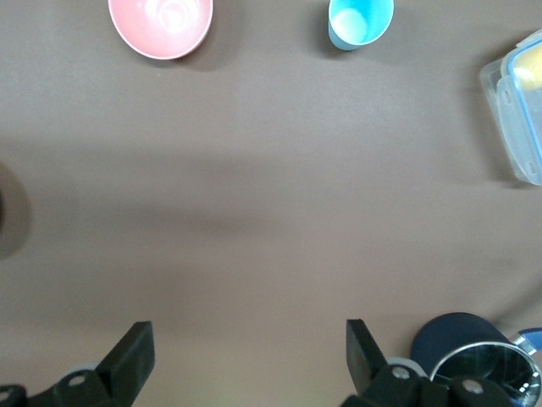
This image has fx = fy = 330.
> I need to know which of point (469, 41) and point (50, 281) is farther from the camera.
point (50, 281)
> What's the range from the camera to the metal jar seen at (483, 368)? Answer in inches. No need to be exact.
21
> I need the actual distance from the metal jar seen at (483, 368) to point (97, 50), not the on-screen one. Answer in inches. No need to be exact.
31
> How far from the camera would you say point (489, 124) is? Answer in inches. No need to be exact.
19
